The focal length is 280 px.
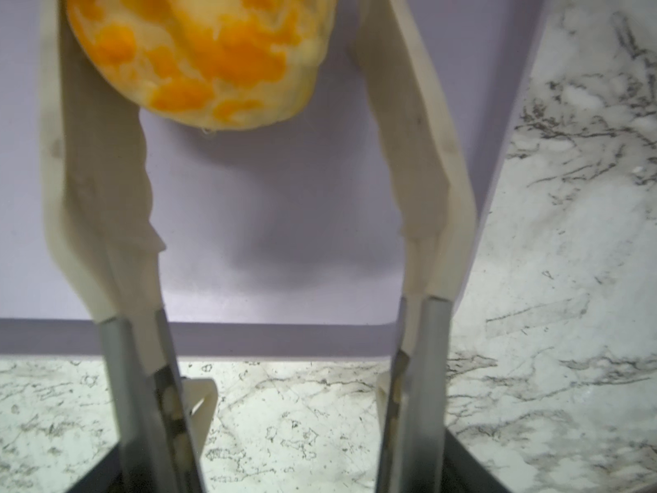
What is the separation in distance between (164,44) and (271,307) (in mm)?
99

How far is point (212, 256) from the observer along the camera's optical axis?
0.11m

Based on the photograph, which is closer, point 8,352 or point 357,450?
point 8,352

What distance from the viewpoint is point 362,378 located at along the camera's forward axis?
0.514 feet

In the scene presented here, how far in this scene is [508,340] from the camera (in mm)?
168

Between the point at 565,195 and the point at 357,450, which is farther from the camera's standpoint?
the point at 357,450

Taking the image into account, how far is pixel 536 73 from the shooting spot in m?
0.12

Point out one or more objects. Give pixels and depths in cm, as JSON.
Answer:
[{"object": "striped pastry", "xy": [203, 56], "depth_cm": 5.3}]

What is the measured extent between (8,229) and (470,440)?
26.3 centimetres

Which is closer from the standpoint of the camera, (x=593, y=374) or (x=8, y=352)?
(x=8, y=352)

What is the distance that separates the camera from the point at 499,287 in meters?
0.15

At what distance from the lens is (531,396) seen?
188mm

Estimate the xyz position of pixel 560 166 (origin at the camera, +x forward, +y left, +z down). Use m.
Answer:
(0.137, -0.102, -0.034)

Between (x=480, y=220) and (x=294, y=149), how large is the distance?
0.08 m

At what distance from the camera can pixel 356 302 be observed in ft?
0.44

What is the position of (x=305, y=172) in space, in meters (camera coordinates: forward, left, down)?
(0.108, 0.010, -0.027)

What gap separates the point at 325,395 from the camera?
15.5 centimetres

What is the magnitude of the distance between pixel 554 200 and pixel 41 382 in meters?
0.26
